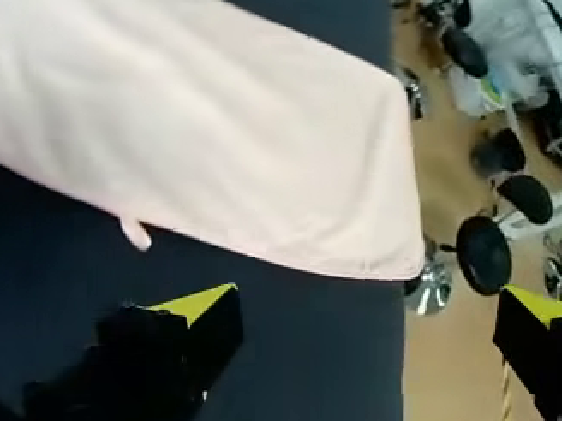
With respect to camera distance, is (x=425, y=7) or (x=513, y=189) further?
(x=425, y=7)

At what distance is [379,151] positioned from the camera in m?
0.48

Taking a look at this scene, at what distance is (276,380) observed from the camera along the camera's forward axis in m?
0.33

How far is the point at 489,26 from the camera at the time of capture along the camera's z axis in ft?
6.75

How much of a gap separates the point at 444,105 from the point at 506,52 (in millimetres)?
937

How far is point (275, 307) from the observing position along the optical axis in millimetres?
357

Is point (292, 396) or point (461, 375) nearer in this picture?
point (292, 396)

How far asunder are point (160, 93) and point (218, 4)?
17.6 cm

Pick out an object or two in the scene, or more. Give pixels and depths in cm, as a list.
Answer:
- towel (158, 105): 36.4 cm

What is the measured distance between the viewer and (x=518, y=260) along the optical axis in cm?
176.6

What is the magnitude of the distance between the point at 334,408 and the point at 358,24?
59.7 centimetres

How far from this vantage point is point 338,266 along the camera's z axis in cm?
39.5

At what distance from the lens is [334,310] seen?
38.2 centimetres

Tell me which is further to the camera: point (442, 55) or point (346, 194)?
point (442, 55)

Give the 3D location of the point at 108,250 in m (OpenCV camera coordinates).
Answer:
(-0.160, 0.039, 0.304)

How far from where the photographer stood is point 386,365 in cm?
38.3

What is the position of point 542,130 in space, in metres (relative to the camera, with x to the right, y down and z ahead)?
(2.143, -0.636, 2.372)

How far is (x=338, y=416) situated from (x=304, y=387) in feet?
0.17
